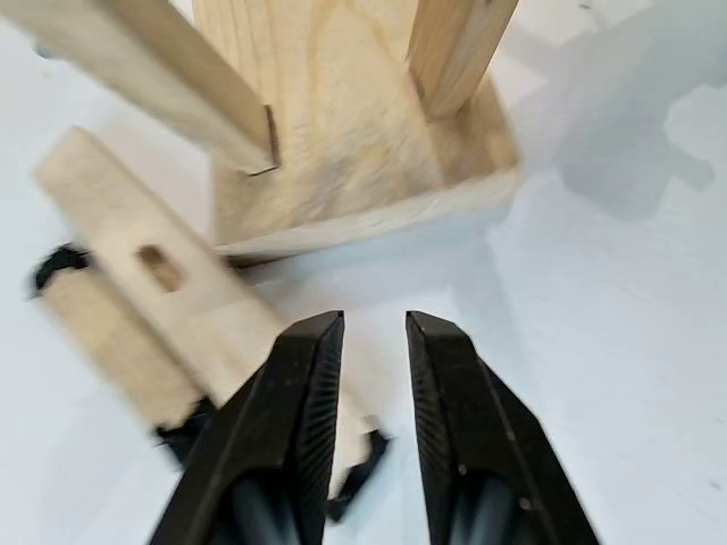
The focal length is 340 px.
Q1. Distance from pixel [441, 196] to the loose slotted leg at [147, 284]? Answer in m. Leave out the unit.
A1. 0.133

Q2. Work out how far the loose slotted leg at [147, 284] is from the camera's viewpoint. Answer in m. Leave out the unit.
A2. 0.151

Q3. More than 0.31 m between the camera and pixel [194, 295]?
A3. No

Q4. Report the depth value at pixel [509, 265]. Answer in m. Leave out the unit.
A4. 0.158

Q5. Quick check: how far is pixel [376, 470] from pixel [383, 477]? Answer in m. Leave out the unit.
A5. 0.004

